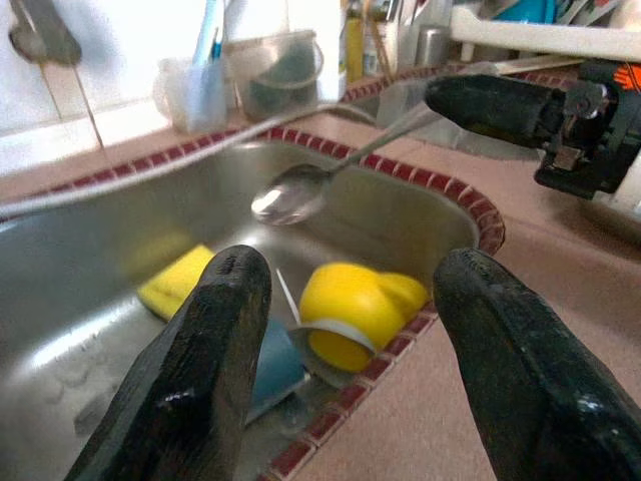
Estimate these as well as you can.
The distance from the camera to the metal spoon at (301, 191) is 313 mm.
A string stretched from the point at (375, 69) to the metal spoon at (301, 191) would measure 466 mm.
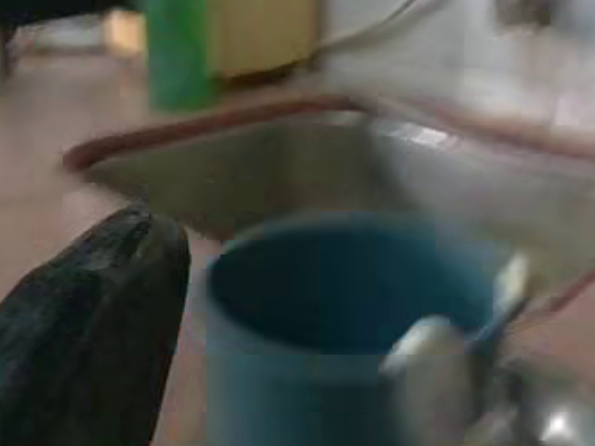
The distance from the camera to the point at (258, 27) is 776 mm.
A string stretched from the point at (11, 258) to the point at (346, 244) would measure 252 mm.
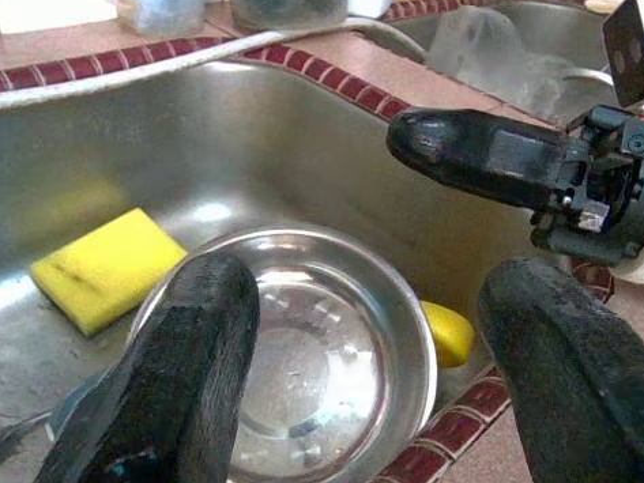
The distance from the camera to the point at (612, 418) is 62 mm.
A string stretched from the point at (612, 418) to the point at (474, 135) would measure 166 mm.
